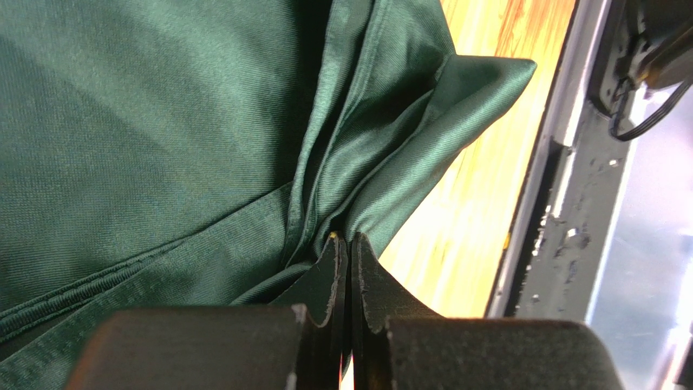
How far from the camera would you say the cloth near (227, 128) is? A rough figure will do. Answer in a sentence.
The cloth lies at roughly 13 centimeters from the camera.
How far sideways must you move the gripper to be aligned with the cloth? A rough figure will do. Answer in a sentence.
Taken left-right from the claw, the cloth is located 4 centimeters to the left.
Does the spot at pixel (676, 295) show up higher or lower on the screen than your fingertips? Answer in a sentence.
In the camera image, the spot at pixel (676, 295) appears lower than the fingertips.
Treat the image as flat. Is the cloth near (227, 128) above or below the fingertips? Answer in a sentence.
The cloth near (227, 128) appears above the fingertips in the image.
